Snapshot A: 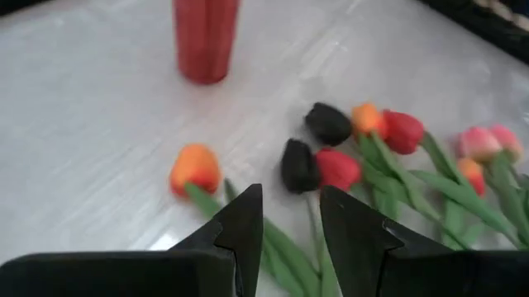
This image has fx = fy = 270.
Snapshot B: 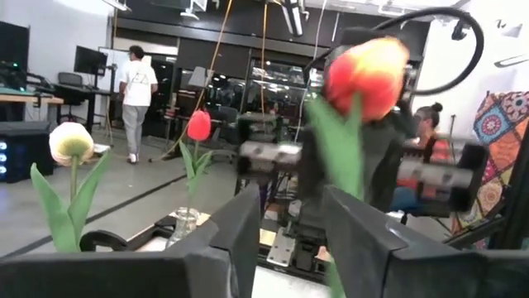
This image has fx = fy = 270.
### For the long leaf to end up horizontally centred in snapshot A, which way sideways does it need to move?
left

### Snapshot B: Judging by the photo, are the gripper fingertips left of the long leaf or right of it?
right

